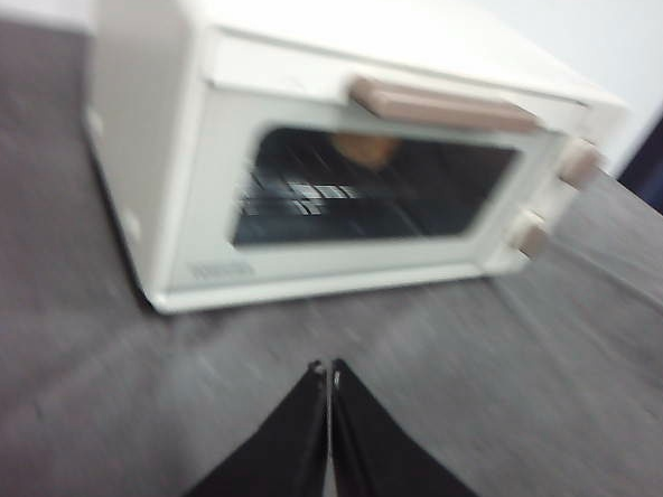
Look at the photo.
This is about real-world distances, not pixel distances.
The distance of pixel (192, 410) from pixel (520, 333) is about 319 millimeters.
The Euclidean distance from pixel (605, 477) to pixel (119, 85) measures 440 millimeters.
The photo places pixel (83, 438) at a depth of 266 millimeters.
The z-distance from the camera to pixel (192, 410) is 299 millimeters.
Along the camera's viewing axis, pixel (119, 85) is 334 millimeters out.
